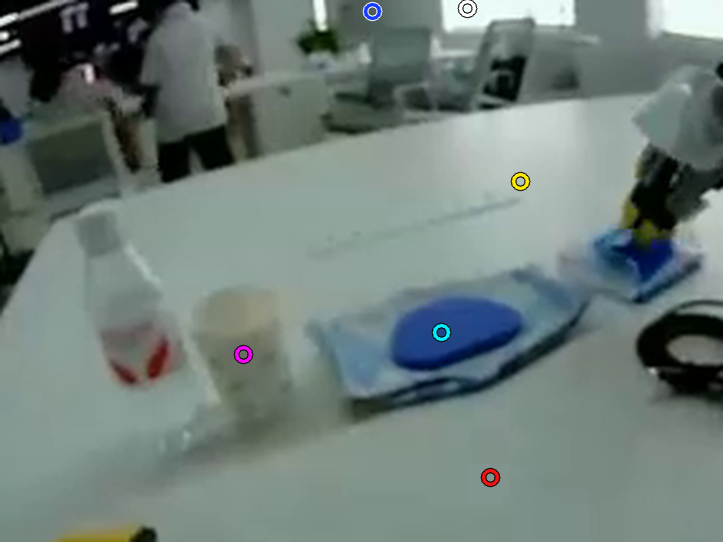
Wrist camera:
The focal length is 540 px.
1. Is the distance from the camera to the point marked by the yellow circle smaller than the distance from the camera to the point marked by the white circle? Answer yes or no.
Yes.
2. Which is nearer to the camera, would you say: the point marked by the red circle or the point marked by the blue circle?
The point marked by the red circle.
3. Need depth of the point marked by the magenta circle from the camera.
340 millimetres.
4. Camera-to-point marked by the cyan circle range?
418 millimetres.
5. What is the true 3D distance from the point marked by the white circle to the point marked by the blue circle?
1782 millimetres.
